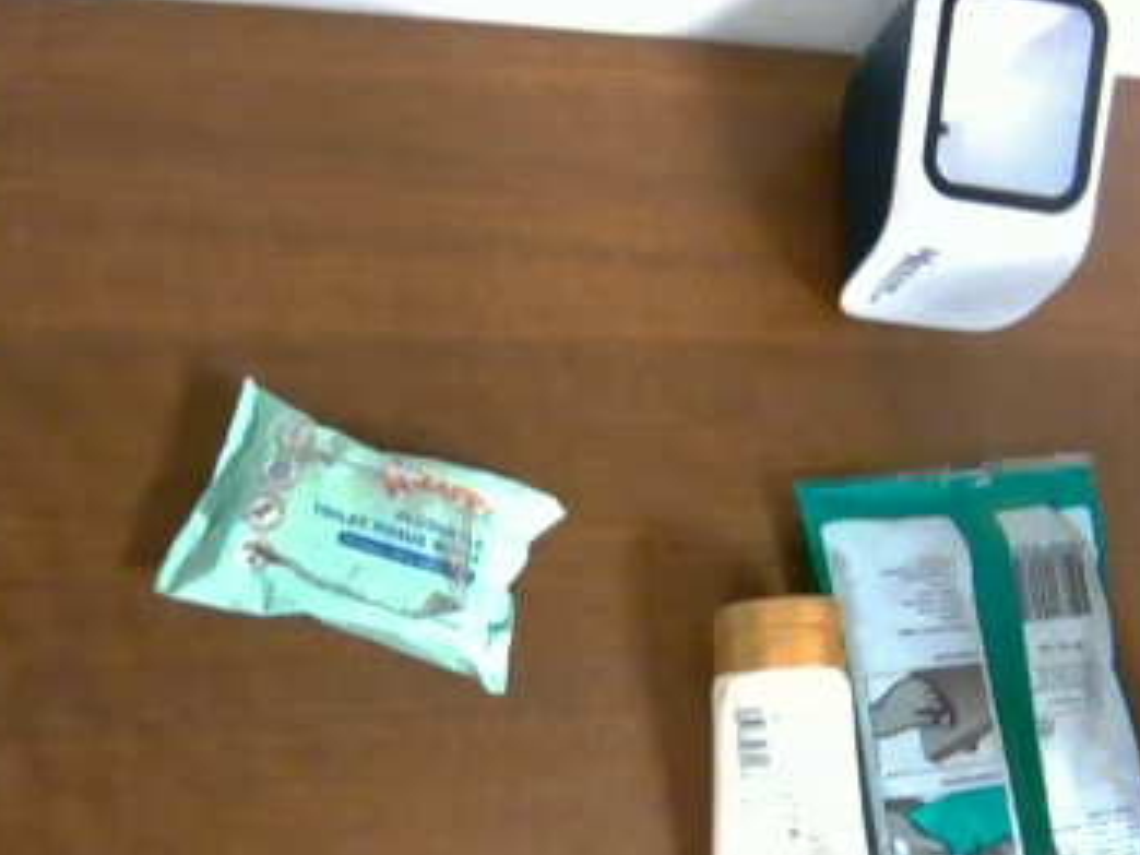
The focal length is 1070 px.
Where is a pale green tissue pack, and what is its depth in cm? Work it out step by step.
Location: (352, 535)
Edge pixels: (207, 488), (506, 586)
Size in the image = √((506 - 207)² + (586 - 488)²) = 315 px
Real size ≈ 11.1 cm
Distance from the camera = focal length · real size / size in the image = 1070 · 11.1 / 315 = 37.7 cm
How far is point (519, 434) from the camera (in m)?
0.428
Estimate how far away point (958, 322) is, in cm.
47.1
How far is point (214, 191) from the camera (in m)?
0.425
